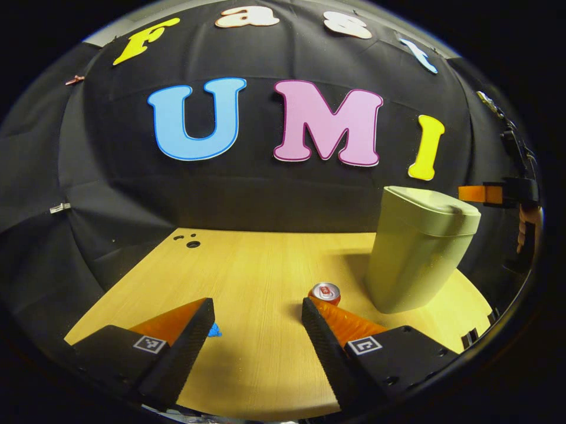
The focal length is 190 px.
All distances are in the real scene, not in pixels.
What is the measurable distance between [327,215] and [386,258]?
0.33 meters

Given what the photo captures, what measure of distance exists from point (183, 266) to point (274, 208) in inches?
15.04

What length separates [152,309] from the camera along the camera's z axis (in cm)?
30.3

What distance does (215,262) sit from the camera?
20.78 inches

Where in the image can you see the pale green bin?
(417, 253)

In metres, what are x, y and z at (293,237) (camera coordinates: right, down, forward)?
(0.041, 0.111, 0.716)

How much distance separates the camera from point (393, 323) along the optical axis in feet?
0.97

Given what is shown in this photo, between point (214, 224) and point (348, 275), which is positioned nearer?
point (348, 275)

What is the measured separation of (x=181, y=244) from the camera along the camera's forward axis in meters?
0.61

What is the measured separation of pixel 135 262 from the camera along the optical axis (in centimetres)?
61.4

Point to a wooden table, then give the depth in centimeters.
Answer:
(254, 277), 48.2 centimeters

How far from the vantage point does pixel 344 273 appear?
20.34 inches

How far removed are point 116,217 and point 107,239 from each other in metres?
0.12

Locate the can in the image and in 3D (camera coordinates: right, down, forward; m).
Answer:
(325, 292), at (0.078, 0.157, 0.298)

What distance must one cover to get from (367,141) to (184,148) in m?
0.59

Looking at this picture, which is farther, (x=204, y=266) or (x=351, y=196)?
(x=351, y=196)

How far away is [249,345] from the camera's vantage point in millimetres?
271

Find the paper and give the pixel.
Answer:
(214, 331)

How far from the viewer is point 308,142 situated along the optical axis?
0.55 metres

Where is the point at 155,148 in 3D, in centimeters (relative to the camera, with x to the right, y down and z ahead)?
(-42.6, -25.7, 50.9)

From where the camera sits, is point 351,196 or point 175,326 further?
point 351,196
